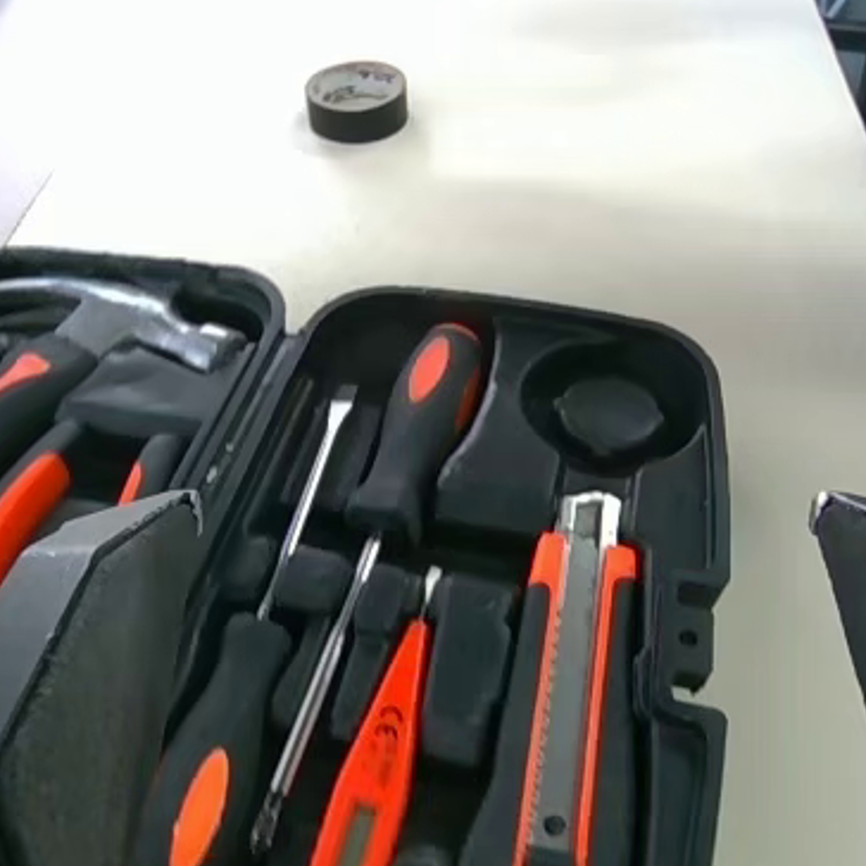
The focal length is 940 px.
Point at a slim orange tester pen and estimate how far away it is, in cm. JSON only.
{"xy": [360, 817], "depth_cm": 21.3}
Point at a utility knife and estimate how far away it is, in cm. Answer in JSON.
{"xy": [560, 733], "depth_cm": 22.1}
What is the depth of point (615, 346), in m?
0.31
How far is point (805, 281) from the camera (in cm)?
37.1
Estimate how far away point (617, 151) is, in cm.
44.2
